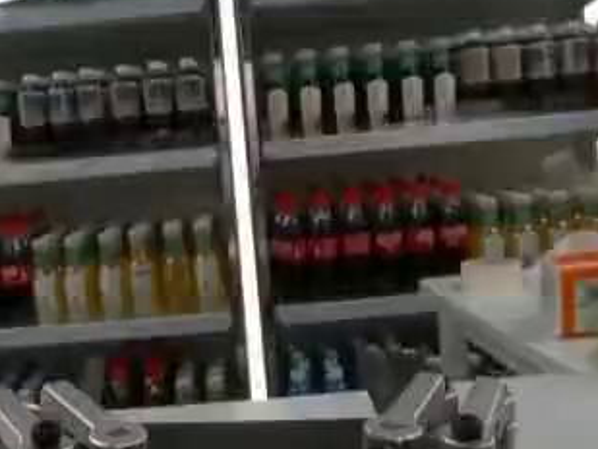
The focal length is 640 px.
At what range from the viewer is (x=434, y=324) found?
160.2cm

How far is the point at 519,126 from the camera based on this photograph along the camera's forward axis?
57.39 inches

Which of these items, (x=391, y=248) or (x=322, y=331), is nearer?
(x=391, y=248)

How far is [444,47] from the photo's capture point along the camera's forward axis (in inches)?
57.40

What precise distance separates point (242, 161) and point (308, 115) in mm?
246

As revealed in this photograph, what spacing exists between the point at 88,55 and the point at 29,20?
0.819 feet

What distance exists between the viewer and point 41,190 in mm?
1636

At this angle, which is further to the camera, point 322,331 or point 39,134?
point 322,331

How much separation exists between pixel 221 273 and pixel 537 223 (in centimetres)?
68.9

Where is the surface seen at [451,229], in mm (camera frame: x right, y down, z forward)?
(322, 11, 1428)

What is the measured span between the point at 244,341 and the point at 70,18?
79.6 centimetres

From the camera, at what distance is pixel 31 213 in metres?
1.51

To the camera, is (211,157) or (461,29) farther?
(461,29)

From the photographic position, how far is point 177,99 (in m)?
1.41

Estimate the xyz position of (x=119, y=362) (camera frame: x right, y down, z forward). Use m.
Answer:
(-0.419, 0.320, 1.444)

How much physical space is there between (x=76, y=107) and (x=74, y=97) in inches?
0.87

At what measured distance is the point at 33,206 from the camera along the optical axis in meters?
1.64

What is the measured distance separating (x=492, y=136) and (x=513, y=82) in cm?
12.9

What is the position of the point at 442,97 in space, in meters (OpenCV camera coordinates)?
(0.307, -0.277, 1.453)

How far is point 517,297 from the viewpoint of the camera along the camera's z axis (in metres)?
1.06

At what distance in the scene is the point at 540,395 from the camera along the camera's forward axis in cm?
63.6
